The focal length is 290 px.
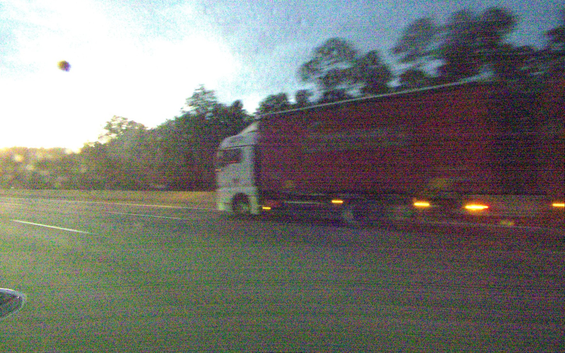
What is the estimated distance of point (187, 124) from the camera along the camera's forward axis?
52.2 m

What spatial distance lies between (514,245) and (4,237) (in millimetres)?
13100

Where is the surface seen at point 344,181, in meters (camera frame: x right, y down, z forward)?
(2.00, -0.03, 9.43)

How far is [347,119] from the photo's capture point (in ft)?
30.7

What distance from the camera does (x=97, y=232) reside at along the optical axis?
8.69 metres

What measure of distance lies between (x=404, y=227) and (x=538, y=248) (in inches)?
123

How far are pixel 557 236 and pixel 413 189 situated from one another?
3.81 meters

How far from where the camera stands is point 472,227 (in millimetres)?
9241

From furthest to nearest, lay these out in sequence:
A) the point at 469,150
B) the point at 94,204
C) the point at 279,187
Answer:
the point at 94,204 → the point at 279,187 → the point at 469,150

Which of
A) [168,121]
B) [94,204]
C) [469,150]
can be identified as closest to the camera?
[469,150]

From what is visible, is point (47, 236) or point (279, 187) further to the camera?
point (279, 187)

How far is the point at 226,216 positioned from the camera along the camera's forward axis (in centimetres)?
1240

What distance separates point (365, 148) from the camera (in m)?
9.07

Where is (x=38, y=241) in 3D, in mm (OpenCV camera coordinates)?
(-6144, 1452, 7267)

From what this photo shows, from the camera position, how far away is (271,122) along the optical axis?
11.5 meters

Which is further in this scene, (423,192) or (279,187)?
(279,187)

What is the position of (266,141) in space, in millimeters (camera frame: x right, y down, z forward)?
(-630, -1518, 11245)

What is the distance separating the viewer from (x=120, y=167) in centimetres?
5956

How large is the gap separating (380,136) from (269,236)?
4417 millimetres

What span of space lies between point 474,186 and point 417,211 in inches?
62.1

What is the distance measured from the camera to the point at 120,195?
93.8 ft

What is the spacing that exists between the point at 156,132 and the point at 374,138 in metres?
68.5

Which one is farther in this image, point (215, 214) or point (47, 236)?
point (215, 214)
